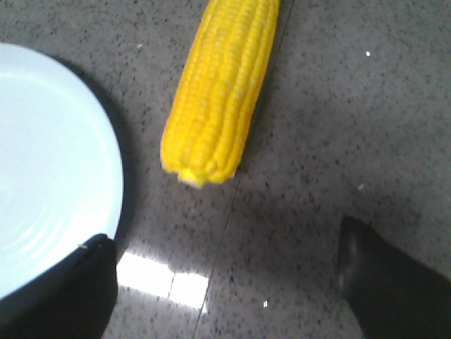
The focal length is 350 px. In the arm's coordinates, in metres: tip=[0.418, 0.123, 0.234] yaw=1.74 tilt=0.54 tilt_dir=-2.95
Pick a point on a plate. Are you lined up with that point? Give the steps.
Plate: pixel (61, 183)
Going straight down, the gripper lands at: (234, 241)
Offset right in the image ≈ -0.113 m
Offset up in the image ≈ 0.041 m
Image right, in the arm's axes = (cos(yaw), sin(yaw)) = (cos(1.74), sin(1.74)) = (-0.168, 0.986)
Image up, in the arm's axes = (-sin(yaw), cos(yaw)) = (-0.986, -0.168)
Move = offset right × image right + offset up × image up = -0.113 × (-0.168, 0.986) + 0.041 × (-0.986, -0.168) = (-0.021, -0.118) m
New position = tip + move = (0.418, 0.123) + (-0.021, -0.118) = (0.397, 0.005) m
Length of the move = √((-0.021)² + (-0.118)²) = 0.120 m
Lined up (within 0.02 m)? 0.120 ≥ 0.02, so no
